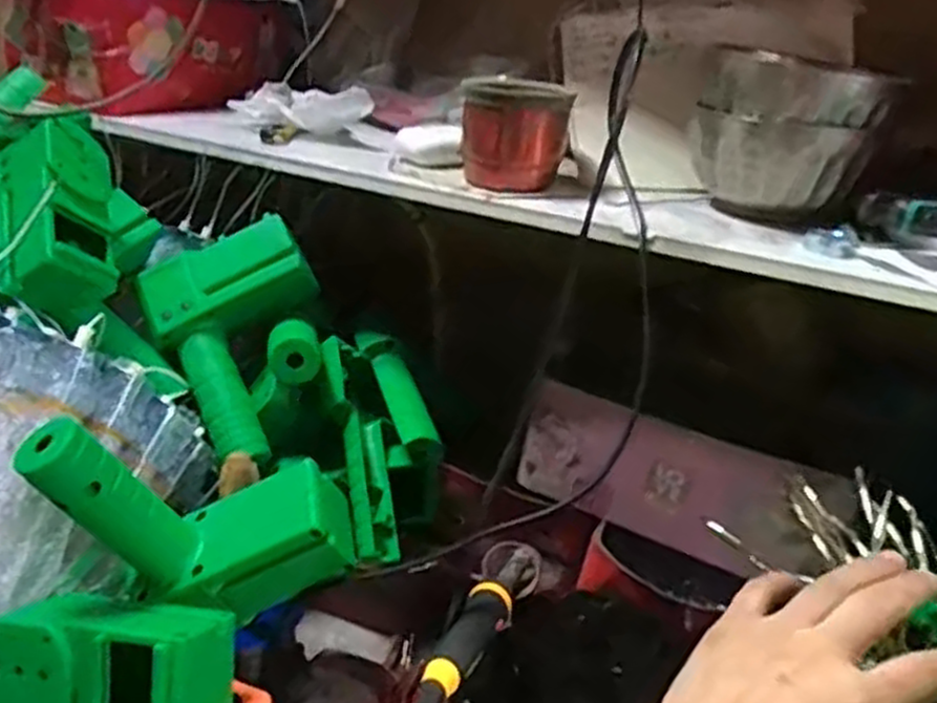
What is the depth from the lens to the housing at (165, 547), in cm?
42.6
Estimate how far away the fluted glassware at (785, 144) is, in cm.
46.3
